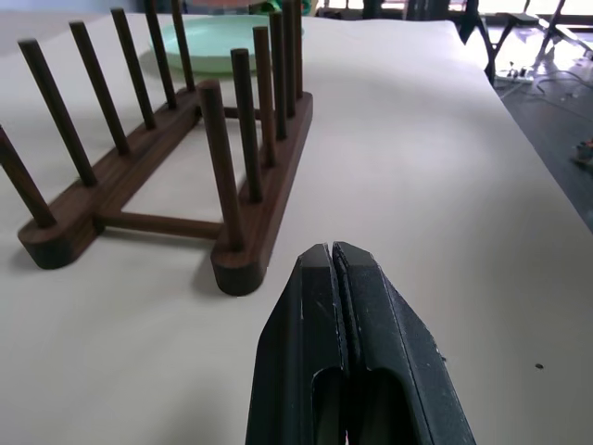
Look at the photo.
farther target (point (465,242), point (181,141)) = point (181,141)
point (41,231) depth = 0.202 m
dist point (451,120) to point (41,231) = 0.328 m
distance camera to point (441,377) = 0.060 m
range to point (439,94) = 0.376 m
